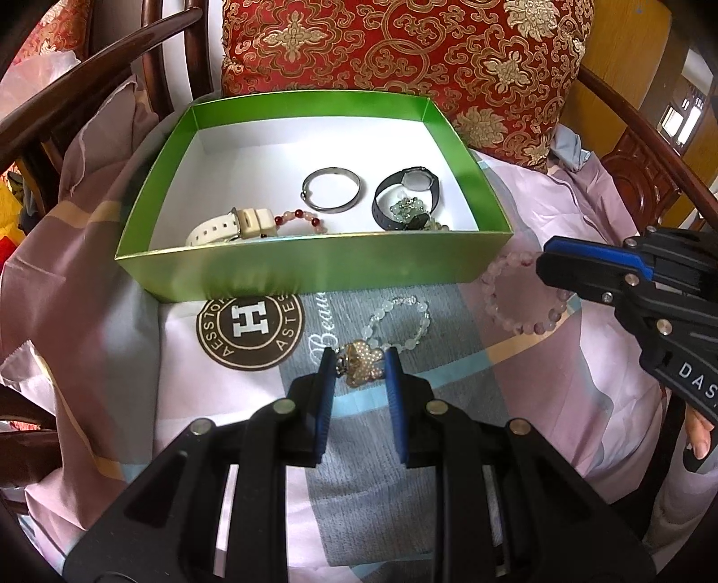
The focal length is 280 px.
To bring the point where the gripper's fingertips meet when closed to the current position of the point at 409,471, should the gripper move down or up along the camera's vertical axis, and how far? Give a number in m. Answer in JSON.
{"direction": "down", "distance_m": 0.087}

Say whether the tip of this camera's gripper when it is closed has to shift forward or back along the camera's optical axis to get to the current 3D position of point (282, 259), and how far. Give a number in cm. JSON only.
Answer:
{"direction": "forward", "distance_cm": 3.0}

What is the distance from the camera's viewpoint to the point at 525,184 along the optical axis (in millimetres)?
304

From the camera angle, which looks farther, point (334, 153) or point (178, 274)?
point (334, 153)

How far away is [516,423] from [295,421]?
0.219 feet

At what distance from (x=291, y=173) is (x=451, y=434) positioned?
0.273 m

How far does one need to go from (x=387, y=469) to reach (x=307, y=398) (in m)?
0.109

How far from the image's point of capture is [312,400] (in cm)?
8.3

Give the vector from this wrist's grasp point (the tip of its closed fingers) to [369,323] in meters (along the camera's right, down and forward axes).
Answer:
(0.008, -0.006, 0.069)

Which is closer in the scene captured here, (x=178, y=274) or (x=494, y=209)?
(x=178, y=274)

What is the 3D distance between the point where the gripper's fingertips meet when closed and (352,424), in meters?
0.065

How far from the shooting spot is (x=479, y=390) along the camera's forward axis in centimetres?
18.2

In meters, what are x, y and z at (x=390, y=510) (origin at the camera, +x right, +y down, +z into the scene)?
(0.021, 0.146, 0.132)

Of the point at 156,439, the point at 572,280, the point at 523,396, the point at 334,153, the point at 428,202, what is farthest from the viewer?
the point at 334,153

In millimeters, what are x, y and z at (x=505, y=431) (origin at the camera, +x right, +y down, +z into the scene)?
(44, 44, 65)

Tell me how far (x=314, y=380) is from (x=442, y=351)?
130 millimetres

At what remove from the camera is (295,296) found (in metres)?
0.207

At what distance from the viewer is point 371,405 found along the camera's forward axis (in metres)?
0.172

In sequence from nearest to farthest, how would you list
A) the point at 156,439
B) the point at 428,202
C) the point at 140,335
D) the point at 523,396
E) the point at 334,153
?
the point at 156,439, the point at 140,335, the point at 523,396, the point at 428,202, the point at 334,153

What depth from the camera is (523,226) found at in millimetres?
261

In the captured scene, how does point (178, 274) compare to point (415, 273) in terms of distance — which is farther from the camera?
point (415, 273)

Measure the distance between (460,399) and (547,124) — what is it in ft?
1.161

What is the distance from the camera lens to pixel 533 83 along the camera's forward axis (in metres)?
0.201

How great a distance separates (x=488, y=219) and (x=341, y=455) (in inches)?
7.94

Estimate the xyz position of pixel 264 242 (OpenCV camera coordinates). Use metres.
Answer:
(-0.051, -0.023, 0.143)

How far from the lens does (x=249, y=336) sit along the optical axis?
184mm

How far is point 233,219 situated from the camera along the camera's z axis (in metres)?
0.161
